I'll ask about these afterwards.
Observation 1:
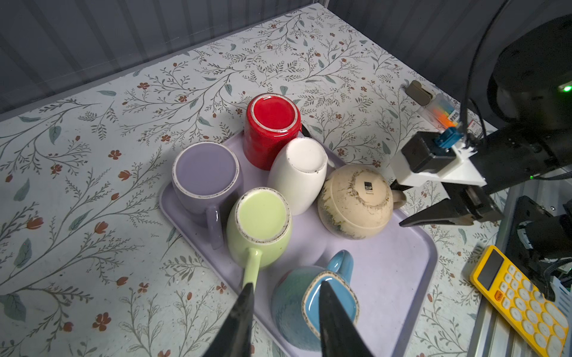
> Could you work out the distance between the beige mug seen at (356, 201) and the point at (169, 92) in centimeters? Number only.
38.5
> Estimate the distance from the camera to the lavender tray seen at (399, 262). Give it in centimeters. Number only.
31.8
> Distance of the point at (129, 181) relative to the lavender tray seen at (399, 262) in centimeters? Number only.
43.1
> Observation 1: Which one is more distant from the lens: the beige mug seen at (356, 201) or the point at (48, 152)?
point at (48, 152)
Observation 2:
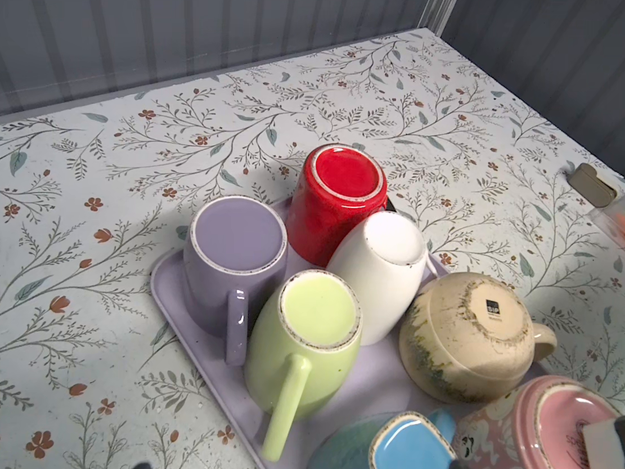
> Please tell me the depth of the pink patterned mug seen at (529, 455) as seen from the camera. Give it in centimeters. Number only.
19.8
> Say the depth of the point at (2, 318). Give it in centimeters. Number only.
29.4
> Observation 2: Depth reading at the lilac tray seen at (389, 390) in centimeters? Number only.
33.0
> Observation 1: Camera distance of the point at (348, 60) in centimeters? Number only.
54.7
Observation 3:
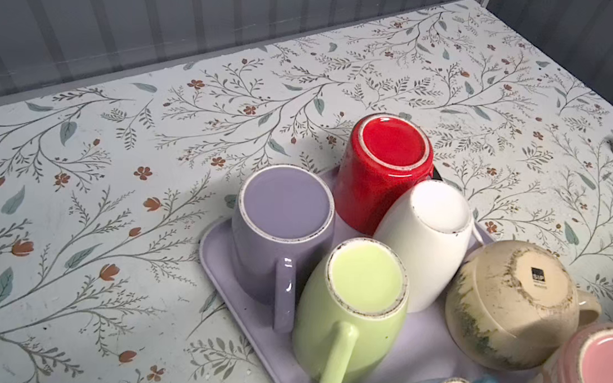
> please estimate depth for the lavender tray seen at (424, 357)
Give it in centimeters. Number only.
31.2
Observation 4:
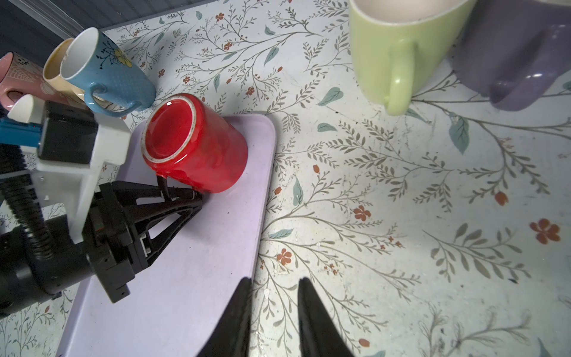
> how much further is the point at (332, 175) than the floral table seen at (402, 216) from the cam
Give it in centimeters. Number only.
3.3
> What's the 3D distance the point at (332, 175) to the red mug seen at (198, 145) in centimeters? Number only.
13.9
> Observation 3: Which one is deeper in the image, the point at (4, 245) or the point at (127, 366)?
point at (4, 245)
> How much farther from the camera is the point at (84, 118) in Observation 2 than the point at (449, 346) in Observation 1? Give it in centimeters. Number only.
16.7
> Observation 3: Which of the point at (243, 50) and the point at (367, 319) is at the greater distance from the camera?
point at (243, 50)
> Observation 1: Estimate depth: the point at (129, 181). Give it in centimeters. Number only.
29.8
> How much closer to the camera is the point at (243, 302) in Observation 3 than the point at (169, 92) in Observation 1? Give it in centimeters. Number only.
5.5
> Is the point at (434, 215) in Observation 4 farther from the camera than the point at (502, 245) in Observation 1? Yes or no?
No.
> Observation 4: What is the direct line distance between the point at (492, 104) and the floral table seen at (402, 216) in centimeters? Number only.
12.0
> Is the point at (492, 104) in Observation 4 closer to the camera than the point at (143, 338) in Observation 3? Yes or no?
Yes.
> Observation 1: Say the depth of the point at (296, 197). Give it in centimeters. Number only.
26.7
